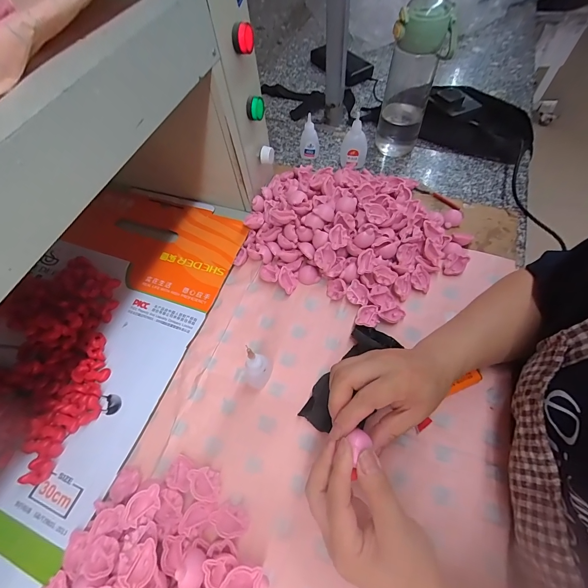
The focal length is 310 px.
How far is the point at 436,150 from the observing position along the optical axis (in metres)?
0.56

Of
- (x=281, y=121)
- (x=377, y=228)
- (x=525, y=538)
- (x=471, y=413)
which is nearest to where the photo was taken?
(x=525, y=538)

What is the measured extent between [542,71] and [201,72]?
1438 mm

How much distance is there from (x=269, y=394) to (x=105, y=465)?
182 millimetres

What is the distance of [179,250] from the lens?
46.4 centimetres

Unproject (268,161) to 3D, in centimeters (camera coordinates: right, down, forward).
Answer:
(-3.8, -19.6, 46.7)

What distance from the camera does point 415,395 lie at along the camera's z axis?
0.846ft

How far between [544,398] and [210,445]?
31.4cm

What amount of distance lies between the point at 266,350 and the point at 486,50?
0.76 meters

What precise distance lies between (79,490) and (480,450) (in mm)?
410

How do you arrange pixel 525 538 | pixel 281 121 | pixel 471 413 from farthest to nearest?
1. pixel 281 121
2. pixel 471 413
3. pixel 525 538

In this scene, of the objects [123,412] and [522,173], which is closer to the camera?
[123,412]

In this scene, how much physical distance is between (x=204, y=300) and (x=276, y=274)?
10.1cm

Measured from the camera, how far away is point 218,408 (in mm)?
362

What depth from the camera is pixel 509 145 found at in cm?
52.6

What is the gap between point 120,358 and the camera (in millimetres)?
387

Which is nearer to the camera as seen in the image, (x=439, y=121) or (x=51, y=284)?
(x=51, y=284)

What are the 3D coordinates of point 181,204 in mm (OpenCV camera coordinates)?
(-182, -145, 508)

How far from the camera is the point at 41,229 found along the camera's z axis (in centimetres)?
20.5

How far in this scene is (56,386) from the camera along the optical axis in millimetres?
362

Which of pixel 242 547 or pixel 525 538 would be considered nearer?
pixel 525 538

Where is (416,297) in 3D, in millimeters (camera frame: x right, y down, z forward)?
(163, 5, 419)

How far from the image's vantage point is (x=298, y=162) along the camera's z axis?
1.893 feet
